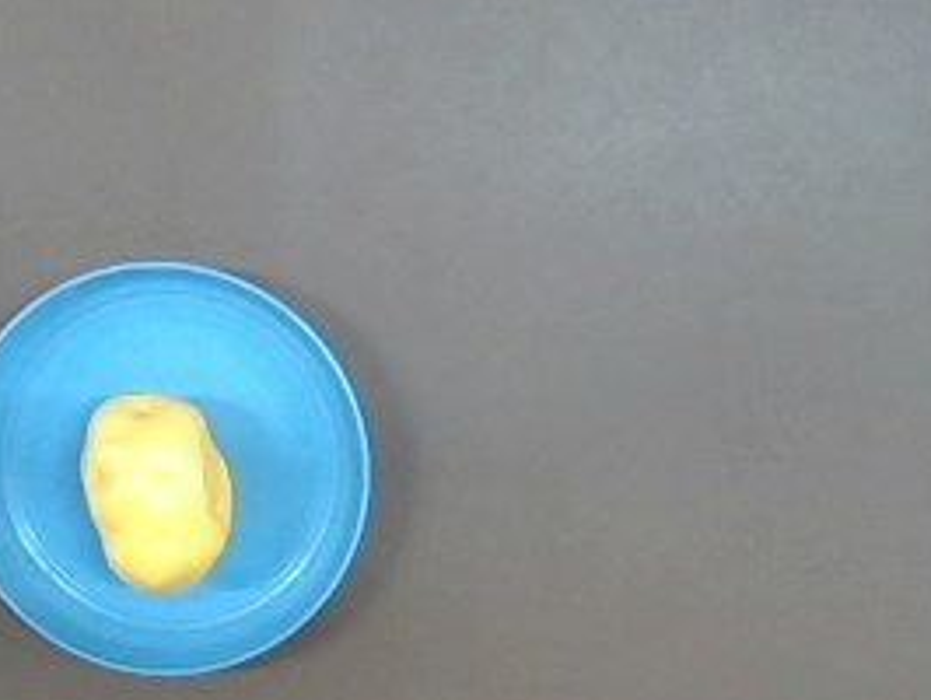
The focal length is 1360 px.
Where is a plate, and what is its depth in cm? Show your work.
Location: (190, 330)
Endpoints: (161, 264), (161, 673)
Size in the image = 673 - 264 = 409 px
Actual size ≈ 19.6 cm
Depth = focal length * actual size / size in the image = 1360 * 19.6 / 409 = 65.2 cm
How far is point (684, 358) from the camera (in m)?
0.650
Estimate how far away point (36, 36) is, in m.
0.637
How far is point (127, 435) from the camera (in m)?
0.613
